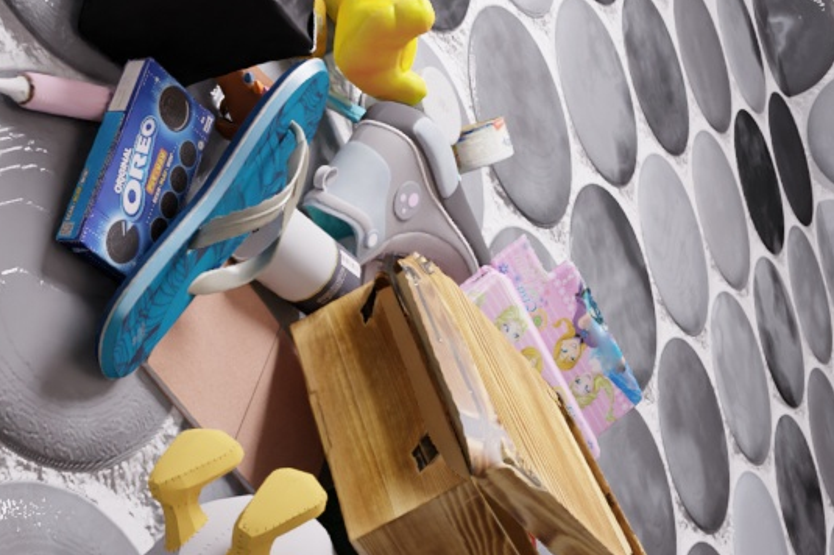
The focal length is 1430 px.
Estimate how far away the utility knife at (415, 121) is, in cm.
133.0
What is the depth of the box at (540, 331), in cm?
132.9
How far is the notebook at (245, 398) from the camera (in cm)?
112.0
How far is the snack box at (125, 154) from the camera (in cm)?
101.8
